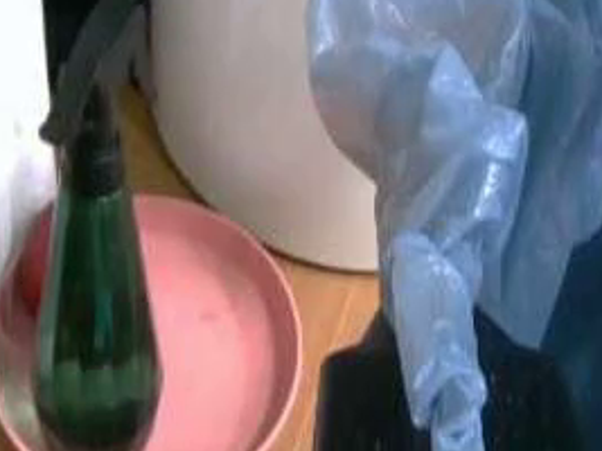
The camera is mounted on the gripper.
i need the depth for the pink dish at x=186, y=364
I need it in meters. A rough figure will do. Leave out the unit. 0.52
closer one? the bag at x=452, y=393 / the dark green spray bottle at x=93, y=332 bag
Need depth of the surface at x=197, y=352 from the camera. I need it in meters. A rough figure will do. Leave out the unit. 0.53
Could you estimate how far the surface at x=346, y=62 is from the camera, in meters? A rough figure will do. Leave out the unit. 0.12
